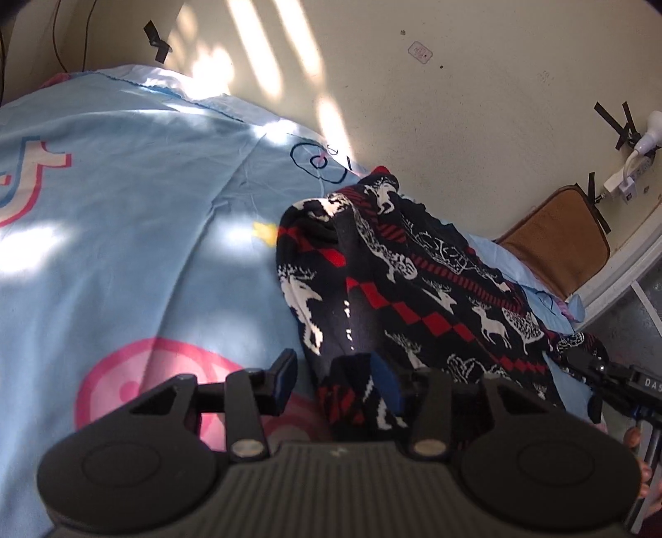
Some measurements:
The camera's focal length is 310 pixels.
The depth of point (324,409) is 155 millimeters.
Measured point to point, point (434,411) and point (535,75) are 548 millimeters apart.
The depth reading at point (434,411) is 75 millimeters.
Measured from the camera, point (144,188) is 185 millimeters away.
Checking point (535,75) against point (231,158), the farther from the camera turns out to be point (535,75).
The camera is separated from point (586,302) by 678 millimeters.
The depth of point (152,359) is 124 millimeters.
